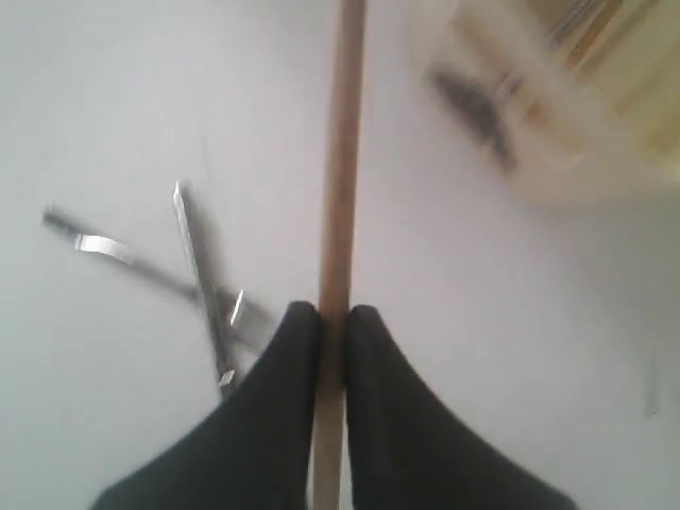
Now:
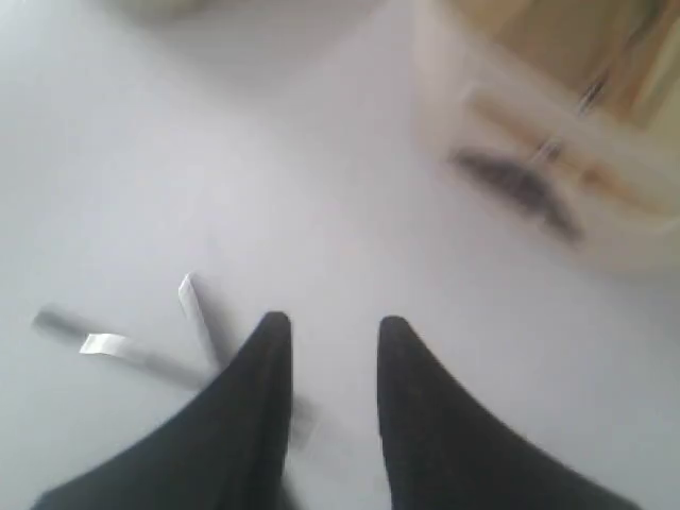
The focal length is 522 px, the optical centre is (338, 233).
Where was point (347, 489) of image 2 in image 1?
hidden
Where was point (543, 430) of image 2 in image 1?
[454, 358]
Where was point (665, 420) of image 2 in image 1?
[547, 354]
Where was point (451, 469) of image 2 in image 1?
on the gripper
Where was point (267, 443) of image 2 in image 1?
on the gripper
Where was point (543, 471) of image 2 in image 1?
on the gripper
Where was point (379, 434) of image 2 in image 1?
on the gripper
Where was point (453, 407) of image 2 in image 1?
on the gripper
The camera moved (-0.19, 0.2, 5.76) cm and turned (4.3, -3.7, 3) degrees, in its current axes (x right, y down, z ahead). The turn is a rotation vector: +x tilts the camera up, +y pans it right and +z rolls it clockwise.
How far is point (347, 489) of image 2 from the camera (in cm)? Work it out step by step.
In image 1: hidden, so can't triangulate
Depth ~ 25.0 cm
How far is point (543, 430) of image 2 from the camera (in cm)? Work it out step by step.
In image 1: (454, 358)
Lens distortion: small
Without the rotation = (454, 358) rotated by (-4.3, 3.7, -3) degrees = (501, 395)
Disparity in x = 501 - 543 = -42 px
Pixels from centre = 501 - 338 = 163 px
Depth = (focal length * move right - pixels from centre * move ahead) / disparity = (522 * (-0.19) - 163 * 5.76) / (-42) = (-99.18 - 938.88) / (-42) = -1038.06 / (-42) = 24.7 cm
